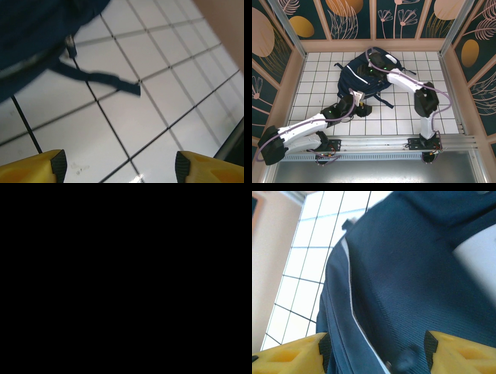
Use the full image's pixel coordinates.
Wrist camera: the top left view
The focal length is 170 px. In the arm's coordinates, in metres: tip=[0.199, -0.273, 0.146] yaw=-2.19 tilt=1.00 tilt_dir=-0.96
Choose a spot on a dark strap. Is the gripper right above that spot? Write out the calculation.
Dark strap: at (102, 78)
Spot straight below the gripper: (66, 169)
Error right in the image ≈ 0.038 m
Error up in the image ≈ 0.139 m
Image right, in the arm's axes = (cos(yaw), sin(yaw)) = (cos(-2.19), sin(-2.19)) = (-0.580, -0.814)
Image up, in the arm's axes = (-sin(yaw), cos(yaw)) = (0.814, -0.580)
Move = error right × image right + error up × image up = 0.038 × (-0.580, -0.814) + 0.139 × (0.814, -0.580) = (0.091, -0.112) m
New position = tip + move = (0.199, -0.273) + (0.091, -0.112) = (0.290, -0.385) m
Length of the move = √(0.091² + (-0.112)²) = 0.144 m
Lined up (within 0.02 m)? 0.144 ≥ 0.02, so no
